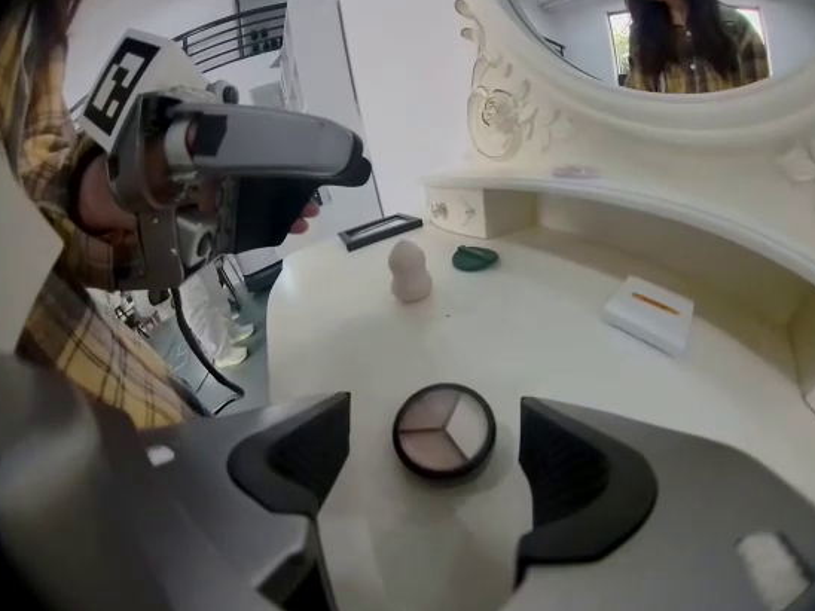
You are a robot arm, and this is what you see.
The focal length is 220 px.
Q1. Tell me how wide the pink makeup sponge at <408, 271> is.
A1. Just about 35 millimetres.

Q2. length the pink makeup sponge at <408, 271> please
A2. It's about 60 millimetres long.

Q3. which one closer to camera, the pink makeup sponge at <408, 271> or the round eyeshadow compact at <442, 431>?
A3. Going with the round eyeshadow compact.

Q4. How distant is the pink makeup sponge at <408, 271> from the round eyeshadow compact at <442, 431>?
A4. 137 millimetres

